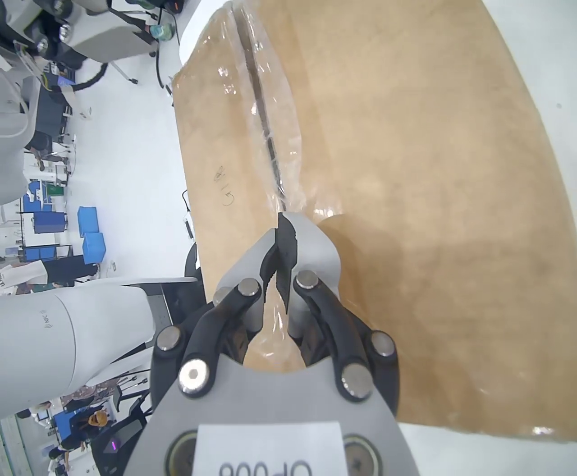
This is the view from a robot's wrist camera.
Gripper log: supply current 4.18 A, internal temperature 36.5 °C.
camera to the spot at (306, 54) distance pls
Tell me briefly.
Depth: 0.126m.

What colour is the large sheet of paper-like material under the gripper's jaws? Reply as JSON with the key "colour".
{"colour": "brown"}

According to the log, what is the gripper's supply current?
The gripper's supply current is 4.18 A.

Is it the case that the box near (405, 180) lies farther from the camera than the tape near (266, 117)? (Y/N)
N

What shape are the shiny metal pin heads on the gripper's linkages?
Round

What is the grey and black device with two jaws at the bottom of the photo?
A robot gripper

